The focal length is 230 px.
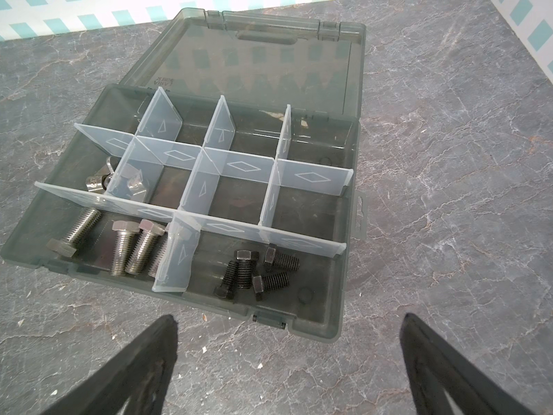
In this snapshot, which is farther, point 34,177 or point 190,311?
point 34,177

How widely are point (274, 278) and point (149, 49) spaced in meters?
0.35

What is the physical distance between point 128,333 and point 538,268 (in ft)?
1.31

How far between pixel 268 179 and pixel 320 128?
0.266 feet

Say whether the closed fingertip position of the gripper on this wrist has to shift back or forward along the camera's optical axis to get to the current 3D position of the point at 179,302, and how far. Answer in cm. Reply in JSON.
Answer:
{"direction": "forward", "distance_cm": 9.3}

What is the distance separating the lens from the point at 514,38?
32.0cm

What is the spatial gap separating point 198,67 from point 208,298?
0.986ft

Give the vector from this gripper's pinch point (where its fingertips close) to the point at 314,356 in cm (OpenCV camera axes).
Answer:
(3.0, 7.7, 11.4)

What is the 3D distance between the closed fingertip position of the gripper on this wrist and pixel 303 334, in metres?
0.09

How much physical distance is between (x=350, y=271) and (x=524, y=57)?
392 millimetres

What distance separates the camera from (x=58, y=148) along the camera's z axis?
318mm

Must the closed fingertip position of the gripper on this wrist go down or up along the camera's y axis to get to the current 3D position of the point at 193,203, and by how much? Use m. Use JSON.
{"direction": "up", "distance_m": 0.051}

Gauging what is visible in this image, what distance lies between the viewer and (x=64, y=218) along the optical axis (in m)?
0.26

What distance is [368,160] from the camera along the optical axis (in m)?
0.27

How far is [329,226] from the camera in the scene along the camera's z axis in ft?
0.81

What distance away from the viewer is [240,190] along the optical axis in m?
0.27

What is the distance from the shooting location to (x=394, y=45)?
33.5 centimetres

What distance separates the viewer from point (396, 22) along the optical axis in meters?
0.35

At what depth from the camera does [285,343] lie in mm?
215

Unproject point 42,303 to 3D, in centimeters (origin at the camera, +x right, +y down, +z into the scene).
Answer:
(-23.3, 9.0, 24.9)

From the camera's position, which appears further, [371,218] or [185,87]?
[185,87]

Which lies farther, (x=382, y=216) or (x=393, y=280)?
(x=382, y=216)

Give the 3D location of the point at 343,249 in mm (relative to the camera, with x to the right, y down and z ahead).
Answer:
(55, 32, 189)

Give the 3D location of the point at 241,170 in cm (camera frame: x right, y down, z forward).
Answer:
(-3.7, -3.8, 25.2)

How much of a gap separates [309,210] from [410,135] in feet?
0.52
